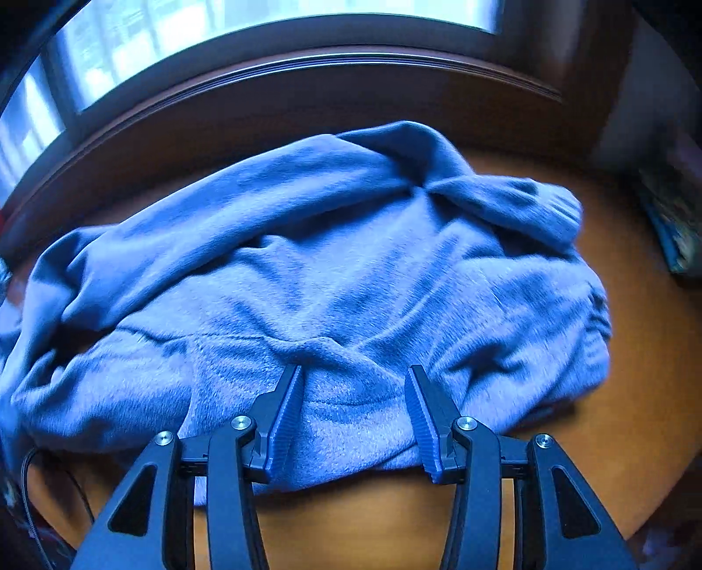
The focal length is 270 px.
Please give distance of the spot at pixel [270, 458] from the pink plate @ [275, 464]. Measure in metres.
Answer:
No pink plate in view, so I can't say.
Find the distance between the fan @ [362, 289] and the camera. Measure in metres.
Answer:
I can't tell, because I don't see any fan.
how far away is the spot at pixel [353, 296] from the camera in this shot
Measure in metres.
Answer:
The z-distance from the camera to the spot at pixel [353, 296] is 0.122 metres.
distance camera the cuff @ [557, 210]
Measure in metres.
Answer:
The estimated depth of the cuff @ [557, 210] from the camera is 0.120 metres.
